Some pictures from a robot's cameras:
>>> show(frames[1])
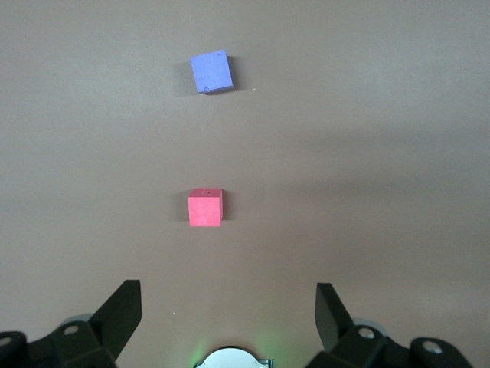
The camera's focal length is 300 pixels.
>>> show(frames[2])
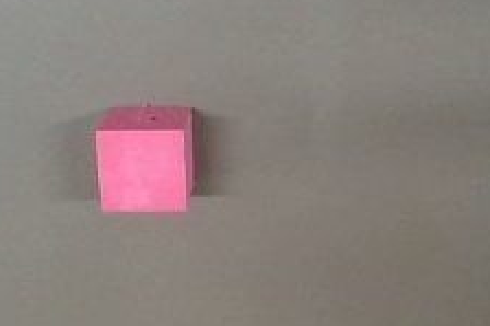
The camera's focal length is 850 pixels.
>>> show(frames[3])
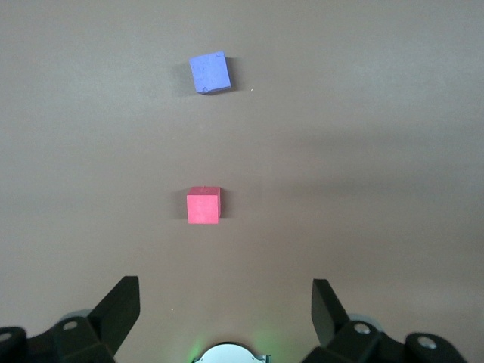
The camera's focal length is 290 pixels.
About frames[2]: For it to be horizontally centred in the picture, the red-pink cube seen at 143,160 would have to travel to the right.
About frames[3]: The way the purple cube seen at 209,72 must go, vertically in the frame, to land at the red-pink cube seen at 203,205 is down.
